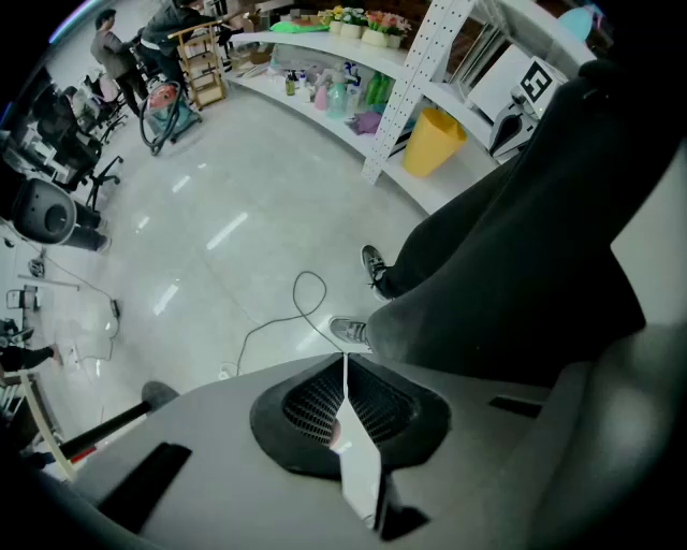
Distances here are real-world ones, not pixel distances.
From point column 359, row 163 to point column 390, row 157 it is 327 millimetres.
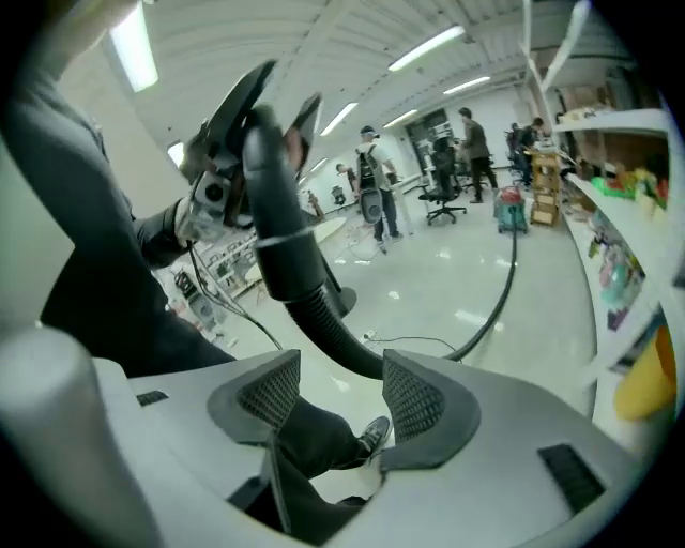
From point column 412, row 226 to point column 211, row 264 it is 4371 millimetres.
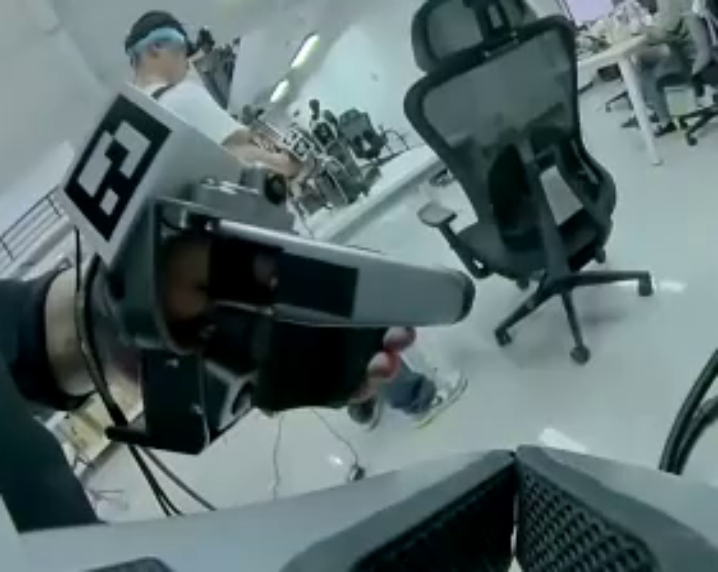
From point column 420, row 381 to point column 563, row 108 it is 1159 millimetres.
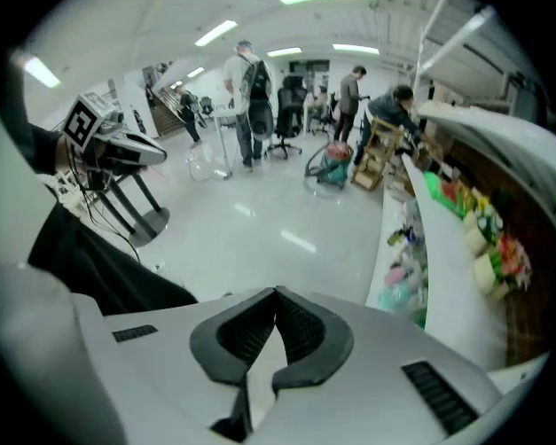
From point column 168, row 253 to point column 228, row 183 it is 1111 millimetres.
